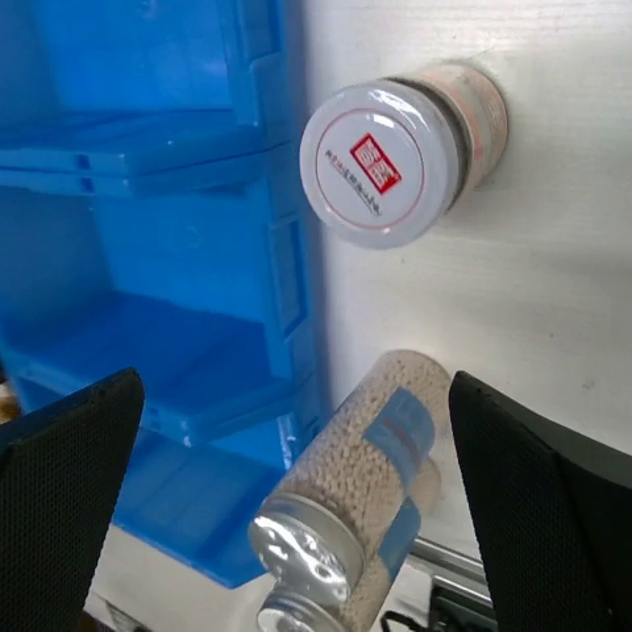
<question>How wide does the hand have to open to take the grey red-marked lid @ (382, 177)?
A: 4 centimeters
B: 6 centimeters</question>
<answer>B</answer>
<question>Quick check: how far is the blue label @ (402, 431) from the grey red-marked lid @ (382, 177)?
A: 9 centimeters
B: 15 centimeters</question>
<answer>B</answer>
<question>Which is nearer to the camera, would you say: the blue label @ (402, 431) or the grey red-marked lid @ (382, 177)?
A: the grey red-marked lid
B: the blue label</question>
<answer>A</answer>
